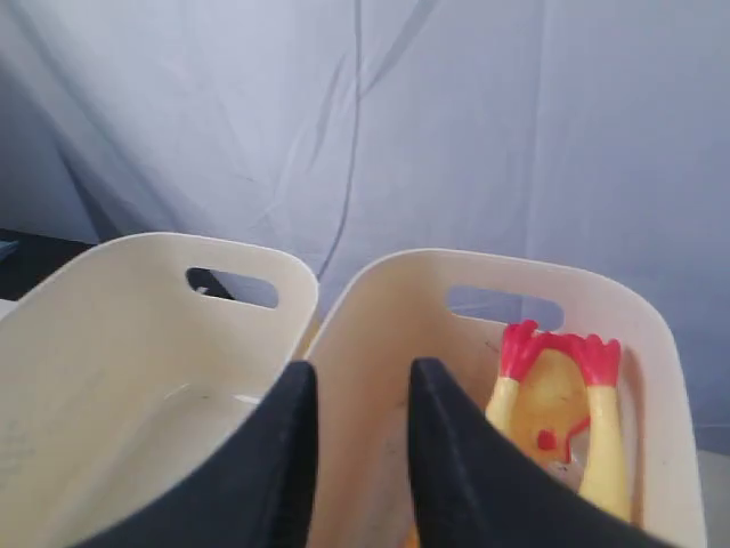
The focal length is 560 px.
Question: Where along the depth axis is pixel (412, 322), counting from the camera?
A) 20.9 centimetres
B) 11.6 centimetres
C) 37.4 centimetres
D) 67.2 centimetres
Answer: C)

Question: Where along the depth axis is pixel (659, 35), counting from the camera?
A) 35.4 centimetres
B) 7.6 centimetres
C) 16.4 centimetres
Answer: A)

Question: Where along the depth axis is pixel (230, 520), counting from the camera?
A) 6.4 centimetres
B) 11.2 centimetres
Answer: A)

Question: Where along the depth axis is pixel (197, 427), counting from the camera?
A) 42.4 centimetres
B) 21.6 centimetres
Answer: A)

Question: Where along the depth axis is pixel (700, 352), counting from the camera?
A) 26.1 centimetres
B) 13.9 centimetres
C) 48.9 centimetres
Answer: C)

